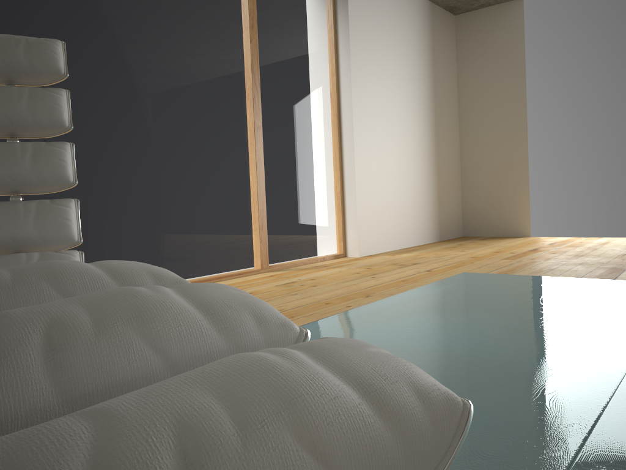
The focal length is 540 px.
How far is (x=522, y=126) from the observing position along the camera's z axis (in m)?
5.61

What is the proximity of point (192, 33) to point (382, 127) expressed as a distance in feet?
6.57

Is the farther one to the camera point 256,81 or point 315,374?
point 256,81

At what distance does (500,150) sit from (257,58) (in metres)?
3.16

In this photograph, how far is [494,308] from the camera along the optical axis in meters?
2.26

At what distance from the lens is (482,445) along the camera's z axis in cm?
104

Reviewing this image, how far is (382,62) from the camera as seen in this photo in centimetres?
476

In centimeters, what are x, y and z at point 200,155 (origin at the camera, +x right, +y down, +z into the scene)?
(-70, -39, 334)

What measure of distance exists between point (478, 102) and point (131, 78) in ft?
13.3

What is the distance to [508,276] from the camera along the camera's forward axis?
3079 mm

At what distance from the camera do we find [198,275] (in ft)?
10.9

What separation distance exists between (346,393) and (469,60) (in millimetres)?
6139

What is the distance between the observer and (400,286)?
116 inches

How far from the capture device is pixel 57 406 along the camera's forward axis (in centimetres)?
33

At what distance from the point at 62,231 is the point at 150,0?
218cm

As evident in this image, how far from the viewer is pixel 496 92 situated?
5.76 meters

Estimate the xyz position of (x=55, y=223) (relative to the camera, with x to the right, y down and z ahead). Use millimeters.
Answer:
(-627, 11, 1321)

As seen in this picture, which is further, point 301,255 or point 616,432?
point 301,255

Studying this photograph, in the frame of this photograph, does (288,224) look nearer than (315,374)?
No

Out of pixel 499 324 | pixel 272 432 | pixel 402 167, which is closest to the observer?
pixel 272 432

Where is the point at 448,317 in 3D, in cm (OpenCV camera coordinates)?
(53, 39, 214)

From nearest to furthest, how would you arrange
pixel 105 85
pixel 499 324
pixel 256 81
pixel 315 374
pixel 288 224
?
1. pixel 315 374
2. pixel 499 324
3. pixel 105 85
4. pixel 256 81
5. pixel 288 224

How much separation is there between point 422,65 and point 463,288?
3.22m
